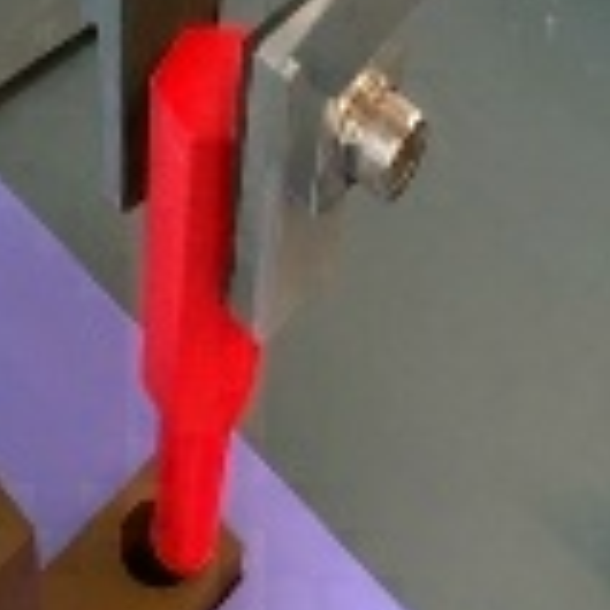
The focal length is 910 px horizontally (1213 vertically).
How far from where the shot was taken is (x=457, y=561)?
0.30m

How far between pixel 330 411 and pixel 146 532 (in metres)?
0.12

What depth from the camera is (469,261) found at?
1.236 ft

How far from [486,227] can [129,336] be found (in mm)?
185

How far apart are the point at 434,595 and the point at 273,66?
0.20 m

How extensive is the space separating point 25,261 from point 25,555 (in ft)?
0.47

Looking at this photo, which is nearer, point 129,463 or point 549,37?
point 129,463

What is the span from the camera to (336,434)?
319 mm

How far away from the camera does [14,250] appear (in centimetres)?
26.5

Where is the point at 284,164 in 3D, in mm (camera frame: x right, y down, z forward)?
(-3, -14, 121)

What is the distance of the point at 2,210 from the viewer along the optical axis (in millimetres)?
273

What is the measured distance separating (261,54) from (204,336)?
2.04 inches

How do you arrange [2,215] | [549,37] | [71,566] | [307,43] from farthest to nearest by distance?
[549,37] > [2,215] > [71,566] > [307,43]

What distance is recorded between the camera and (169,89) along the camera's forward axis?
139 mm

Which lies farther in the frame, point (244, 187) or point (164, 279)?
point (164, 279)

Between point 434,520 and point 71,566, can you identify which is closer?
point 71,566

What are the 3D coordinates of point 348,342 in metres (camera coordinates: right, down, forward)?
(0.015, 0.011, 0.344)

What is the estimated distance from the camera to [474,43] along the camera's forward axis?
458 mm

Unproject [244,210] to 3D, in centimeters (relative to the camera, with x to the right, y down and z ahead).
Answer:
(-0.9, -1.0, 13.0)

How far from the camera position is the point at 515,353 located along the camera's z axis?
13.96 inches

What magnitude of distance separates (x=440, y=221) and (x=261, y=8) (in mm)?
127

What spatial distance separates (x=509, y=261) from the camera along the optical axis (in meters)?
0.38

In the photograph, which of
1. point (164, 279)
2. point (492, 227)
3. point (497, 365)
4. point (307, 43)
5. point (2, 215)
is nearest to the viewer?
point (307, 43)
